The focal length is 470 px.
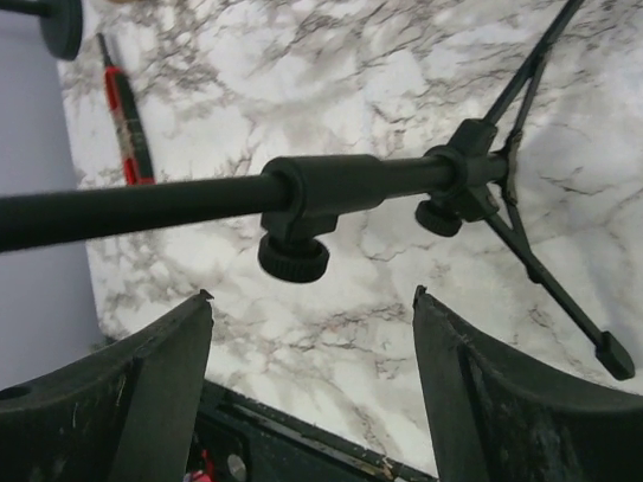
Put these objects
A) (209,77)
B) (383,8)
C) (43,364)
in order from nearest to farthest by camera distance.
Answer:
(383,8)
(209,77)
(43,364)

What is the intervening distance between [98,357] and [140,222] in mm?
29

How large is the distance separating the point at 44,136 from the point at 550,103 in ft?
2.190

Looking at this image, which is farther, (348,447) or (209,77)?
(209,77)

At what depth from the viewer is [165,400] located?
106 millimetres

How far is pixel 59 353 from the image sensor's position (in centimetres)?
68.1

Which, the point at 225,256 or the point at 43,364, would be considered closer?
the point at 225,256

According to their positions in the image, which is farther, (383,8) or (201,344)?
(383,8)

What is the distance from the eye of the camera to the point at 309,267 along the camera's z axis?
0.451 ft

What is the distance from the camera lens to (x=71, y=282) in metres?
0.688

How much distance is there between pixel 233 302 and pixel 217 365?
8.3cm

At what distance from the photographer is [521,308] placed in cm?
24.7

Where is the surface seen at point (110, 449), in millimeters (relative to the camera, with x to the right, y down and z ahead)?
(-36, 36, 80)

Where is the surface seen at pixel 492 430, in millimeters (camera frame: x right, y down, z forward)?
(28, 31, 75)

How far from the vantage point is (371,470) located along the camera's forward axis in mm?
351

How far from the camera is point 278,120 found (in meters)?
0.352

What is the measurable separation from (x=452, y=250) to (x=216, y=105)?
0.246 m

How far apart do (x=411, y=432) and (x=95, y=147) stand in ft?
1.662

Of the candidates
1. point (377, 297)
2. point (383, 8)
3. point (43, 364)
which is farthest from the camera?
point (43, 364)

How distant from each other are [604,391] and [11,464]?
0.084 metres

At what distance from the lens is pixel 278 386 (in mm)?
407

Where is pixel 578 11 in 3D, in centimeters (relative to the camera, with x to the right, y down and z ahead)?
(11.7, -10.4, 20.7)

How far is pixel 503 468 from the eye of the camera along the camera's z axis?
0.230 feet
